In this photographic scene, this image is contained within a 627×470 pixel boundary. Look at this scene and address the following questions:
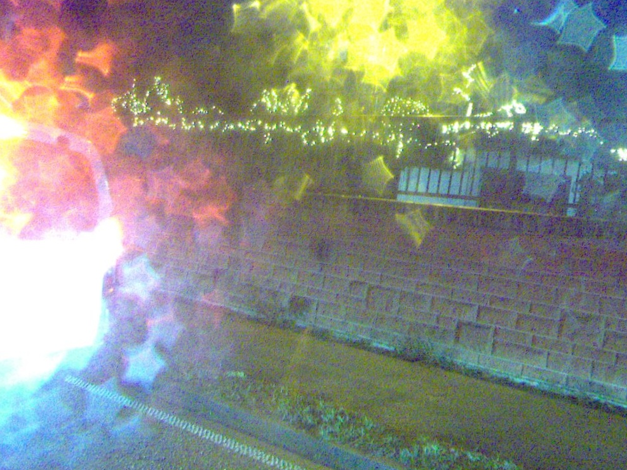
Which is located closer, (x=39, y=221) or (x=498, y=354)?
(x=39, y=221)

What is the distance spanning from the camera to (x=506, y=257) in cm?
658

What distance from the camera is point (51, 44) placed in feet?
133

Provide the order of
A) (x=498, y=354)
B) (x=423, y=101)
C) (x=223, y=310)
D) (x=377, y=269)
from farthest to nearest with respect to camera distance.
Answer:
1. (x=423, y=101)
2. (x=223, y=310)
3. (x=377, y=269)
4. (x=498, y=354)

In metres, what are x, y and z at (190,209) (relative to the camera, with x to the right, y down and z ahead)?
(-1.76, -0.35, 9.04)

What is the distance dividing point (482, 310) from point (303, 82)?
15575 mm

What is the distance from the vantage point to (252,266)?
838 centimetres

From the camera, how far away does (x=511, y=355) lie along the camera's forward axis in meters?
6.44

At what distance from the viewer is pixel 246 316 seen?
8234 millimetres

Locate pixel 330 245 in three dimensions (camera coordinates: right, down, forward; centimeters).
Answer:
(21, 12, 774)

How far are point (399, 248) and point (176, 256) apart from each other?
3.55 meters

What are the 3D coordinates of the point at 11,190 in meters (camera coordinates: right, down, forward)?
(-1.67, -0.24, 3.50)

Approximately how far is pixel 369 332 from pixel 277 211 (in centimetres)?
199

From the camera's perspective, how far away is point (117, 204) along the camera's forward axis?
413 centimetres

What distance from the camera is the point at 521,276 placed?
21.3 feet

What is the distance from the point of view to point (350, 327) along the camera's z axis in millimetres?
7493

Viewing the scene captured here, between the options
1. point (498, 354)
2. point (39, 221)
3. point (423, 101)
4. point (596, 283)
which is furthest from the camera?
point (423, 101)

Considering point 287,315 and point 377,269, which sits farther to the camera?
point 287,315

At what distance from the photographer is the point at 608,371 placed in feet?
19.6

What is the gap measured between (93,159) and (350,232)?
3994mm

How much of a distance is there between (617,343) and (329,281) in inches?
129

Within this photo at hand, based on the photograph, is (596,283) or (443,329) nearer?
(596,283)

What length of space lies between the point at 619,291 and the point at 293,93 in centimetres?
1610
